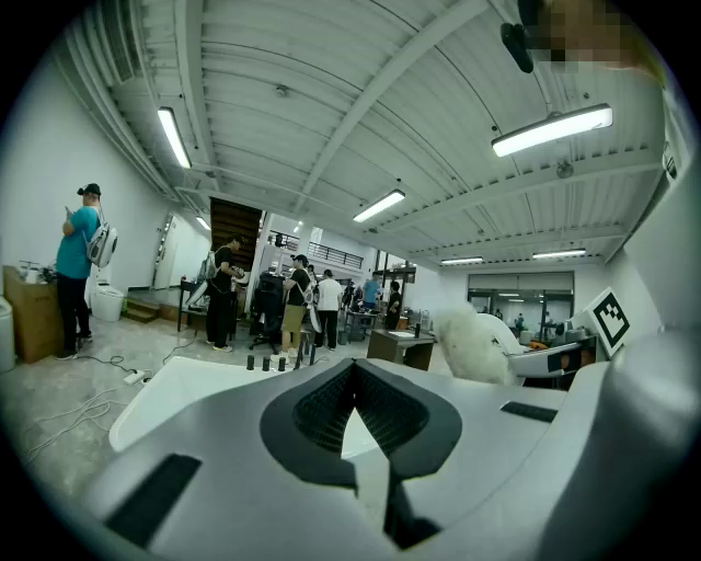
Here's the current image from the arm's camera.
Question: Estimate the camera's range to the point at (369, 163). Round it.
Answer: 2.0 meters

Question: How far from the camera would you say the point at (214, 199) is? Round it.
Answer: 2.9 meters

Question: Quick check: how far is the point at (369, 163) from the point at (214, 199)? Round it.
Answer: 3.5 meters

